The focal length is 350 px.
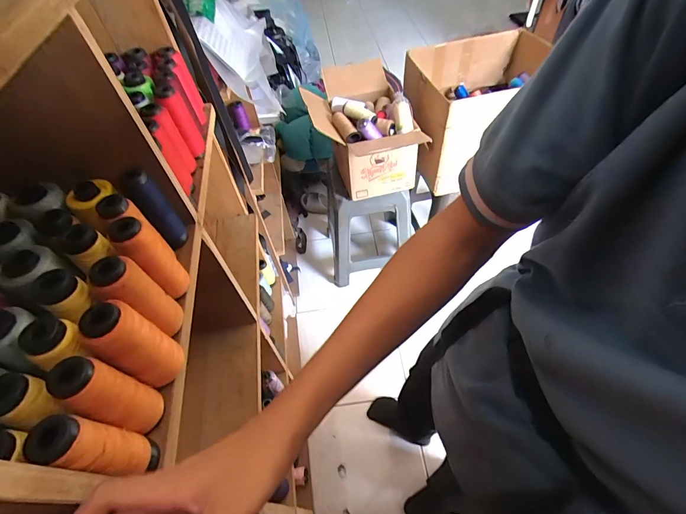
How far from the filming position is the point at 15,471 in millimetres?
185

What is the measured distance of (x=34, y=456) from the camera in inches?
8.91

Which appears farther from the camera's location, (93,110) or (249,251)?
(249,251)

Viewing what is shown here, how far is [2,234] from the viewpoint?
357mm

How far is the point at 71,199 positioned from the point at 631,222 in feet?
1.678

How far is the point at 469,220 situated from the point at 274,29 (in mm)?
1705

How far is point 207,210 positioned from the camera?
91.6 cm

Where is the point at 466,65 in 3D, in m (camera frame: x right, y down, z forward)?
(0.435, -0.678, 1.245)

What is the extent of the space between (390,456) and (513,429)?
96.2cm

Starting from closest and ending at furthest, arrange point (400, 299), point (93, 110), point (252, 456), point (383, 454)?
point (252, 456)
point (400, 299)
point (93, 110)
point (383, 454)

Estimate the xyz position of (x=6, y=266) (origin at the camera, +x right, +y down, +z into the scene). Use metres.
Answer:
(-0.316, 0.009, 0.331)

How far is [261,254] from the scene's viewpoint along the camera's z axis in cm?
111.2

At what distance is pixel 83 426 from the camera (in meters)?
0.256

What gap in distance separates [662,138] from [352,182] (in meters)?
0.962

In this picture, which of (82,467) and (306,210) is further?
(306,210)

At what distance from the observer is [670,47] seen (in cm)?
17.9

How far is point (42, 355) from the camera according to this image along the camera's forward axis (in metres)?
0.281

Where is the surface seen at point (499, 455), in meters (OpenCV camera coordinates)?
(0.157, 0.199, 0.353)

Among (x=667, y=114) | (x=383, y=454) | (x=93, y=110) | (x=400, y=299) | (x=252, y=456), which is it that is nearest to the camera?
(x=667, y=114)

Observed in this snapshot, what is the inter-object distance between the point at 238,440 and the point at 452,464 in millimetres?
372

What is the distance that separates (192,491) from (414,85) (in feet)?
3.725

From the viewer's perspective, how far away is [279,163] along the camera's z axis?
166.2cm
